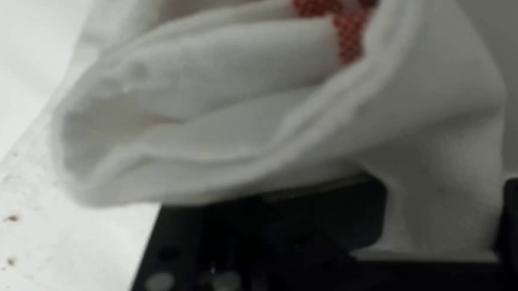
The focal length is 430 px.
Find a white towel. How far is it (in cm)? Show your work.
Position in the image: (254, 91)
Edges: (85, 26), (503, 89)
Size in the image = sqrt((503 - 85)^2 + (89 - 26)^2) = 423 px
Real size: about 13.4 cm
Distance = focal length * real size / size in the image = 430 * 13.4 / 423 = 13.6 cm
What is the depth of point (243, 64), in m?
0.124
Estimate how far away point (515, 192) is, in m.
0.118
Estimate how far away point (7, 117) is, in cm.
16.6
